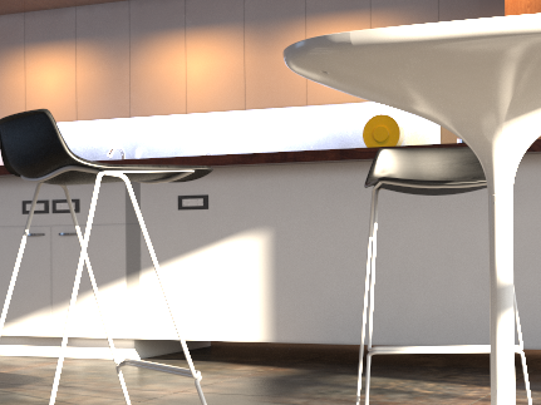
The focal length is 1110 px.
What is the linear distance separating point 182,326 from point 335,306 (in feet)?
2.56

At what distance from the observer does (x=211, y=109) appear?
820cm

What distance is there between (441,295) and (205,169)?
2444 millimetres

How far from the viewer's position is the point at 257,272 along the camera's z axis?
5064mm

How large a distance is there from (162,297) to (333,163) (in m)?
1.06

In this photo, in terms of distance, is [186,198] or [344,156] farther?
[186,198]

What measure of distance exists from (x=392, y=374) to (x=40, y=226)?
1998mm

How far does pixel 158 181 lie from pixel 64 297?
3078 millimetres

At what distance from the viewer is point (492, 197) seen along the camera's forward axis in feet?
7.75

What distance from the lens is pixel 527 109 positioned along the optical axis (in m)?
2.24

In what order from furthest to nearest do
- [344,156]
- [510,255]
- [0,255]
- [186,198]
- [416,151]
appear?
[0,255] → [186,198] → [344,156] → [416,151] → [510,255]

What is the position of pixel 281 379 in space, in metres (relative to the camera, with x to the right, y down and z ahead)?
(0.05, 0.72, 4.52)

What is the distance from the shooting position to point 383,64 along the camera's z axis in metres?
2.14

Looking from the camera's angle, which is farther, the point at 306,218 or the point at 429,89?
the point at 306,218

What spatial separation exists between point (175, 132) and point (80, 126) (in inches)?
34.1

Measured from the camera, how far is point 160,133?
28.4 ft

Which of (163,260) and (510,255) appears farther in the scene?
(163,260)

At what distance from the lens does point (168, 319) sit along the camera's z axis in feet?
17.2

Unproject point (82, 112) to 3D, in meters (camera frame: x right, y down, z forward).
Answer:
(-1.46, -0.70, 8.68)

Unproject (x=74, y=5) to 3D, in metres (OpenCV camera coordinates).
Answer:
(-1.52, -1.53, 8.70)

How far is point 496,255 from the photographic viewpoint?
2353 millimetres

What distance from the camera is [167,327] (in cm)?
525

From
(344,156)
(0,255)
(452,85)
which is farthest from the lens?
(0,255)
